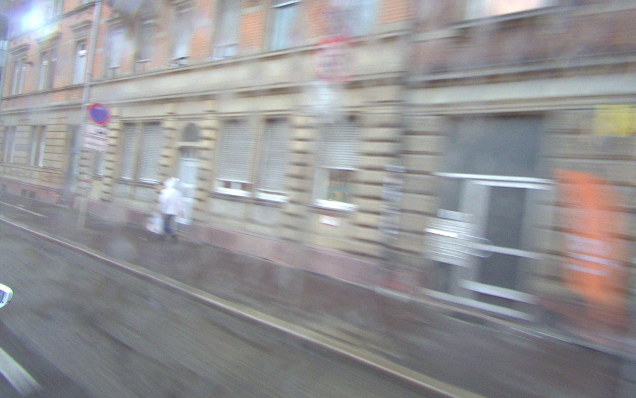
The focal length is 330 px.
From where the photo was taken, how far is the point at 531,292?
5331 millimetres

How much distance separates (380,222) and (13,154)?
2067cm

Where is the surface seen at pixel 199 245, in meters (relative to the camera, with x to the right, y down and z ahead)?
(-3.18, 0.95, 8.67)

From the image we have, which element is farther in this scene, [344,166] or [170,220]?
[170,220]

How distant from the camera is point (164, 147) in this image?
10.3 m

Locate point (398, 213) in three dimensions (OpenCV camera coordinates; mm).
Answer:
(1523, 97, 6300)

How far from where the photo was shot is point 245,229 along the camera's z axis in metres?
8.41

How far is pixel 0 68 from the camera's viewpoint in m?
19.1

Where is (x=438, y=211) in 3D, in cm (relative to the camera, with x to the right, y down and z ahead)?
(223, 7, 614)

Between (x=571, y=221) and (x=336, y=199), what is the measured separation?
4.28 meters

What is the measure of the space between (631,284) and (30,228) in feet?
40.4

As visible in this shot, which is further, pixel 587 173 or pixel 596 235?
pixel 587 173

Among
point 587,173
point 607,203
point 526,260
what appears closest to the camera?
point 607,203

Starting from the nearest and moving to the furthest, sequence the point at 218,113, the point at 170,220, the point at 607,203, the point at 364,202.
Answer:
the point at 607,203, the point at 364,202, the point at 170,220, the point at 218,113

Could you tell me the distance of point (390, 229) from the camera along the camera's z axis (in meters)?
6.27

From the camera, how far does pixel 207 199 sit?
9209mm

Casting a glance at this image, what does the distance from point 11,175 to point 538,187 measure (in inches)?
910

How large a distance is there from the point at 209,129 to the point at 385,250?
239 inches

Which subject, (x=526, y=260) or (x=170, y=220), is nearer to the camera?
(x=526, y=260)

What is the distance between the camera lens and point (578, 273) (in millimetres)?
4853

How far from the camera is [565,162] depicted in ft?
16.5

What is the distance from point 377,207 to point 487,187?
77.3 inches

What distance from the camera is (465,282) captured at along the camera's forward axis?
19.2 ft
